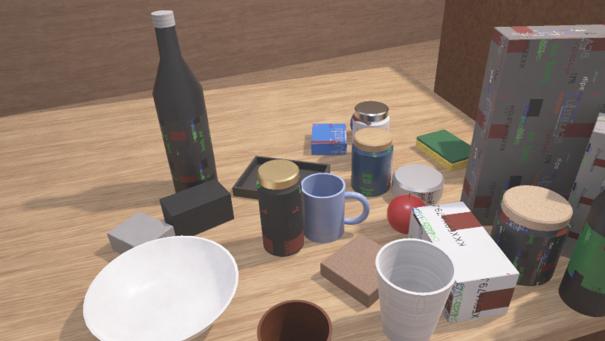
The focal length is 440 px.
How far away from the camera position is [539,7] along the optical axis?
36.41 inches

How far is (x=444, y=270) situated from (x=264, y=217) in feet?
0.80

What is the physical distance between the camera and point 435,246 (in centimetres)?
49.1

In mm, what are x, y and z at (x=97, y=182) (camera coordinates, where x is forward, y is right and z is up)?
(819, -378, -21)

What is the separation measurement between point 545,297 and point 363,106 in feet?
1.37

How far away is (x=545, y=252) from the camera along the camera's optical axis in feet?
1.73

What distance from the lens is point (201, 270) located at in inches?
23.32

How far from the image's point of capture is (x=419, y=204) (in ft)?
2.09

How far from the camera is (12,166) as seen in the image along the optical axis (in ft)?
2.89

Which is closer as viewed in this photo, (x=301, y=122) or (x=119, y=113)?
(x=301, y=122)

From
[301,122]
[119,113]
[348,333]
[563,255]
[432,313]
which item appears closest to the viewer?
[432,313]

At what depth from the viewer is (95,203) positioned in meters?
0.76

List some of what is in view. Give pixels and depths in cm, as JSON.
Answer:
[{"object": "sponge", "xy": [444, 149], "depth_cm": 82.5}, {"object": "mug", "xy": [328, 209], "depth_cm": 61.9}, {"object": "cup", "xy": [416, 275], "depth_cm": 51.9}, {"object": "box", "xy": [354, 269], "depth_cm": 57.1}]

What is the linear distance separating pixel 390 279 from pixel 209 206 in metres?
0.30

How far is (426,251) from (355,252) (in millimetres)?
121

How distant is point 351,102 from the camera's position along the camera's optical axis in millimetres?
1085

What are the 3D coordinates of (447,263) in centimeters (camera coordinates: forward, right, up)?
(48.0, 15.8, -10.2)

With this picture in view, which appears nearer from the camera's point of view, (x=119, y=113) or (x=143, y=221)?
(x=143, y=221)
